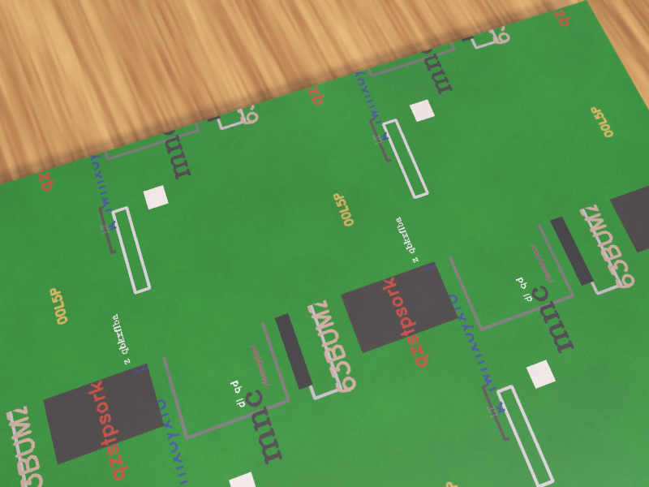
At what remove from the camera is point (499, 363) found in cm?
18.3

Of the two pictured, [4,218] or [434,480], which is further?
[4,218]

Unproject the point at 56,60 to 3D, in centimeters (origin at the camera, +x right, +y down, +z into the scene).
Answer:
(-9.8, -6.7, 22.6)

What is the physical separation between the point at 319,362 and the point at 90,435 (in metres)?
0.068

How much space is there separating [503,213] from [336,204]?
53 mm

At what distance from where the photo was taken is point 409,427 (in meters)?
0.178

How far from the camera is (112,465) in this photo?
0.571 feet

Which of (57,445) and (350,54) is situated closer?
(57,445)

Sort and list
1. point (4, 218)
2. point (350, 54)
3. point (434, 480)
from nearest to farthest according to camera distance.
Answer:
point (434, 480) → point (4, 218) → point (350, 54)

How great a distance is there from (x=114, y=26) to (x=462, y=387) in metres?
0.178

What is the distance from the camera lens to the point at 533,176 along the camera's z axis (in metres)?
0.200

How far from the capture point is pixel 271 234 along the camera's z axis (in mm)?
194

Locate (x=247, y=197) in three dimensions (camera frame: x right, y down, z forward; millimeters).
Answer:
(-25, -15, 197)

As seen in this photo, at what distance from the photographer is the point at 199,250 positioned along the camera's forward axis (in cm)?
19.2

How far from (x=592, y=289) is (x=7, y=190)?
185 mm

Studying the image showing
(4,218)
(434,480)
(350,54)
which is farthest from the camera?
(350,54)

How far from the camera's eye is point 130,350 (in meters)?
0.183

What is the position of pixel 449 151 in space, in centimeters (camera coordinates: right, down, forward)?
(4.1, -3.0, 20.2)

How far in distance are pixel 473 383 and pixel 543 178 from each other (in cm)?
7.0

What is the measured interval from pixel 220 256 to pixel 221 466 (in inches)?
2.41

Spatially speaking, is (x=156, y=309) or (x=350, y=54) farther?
(x=350, y=54)

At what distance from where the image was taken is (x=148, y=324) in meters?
0.185

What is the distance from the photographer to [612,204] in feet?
0.648
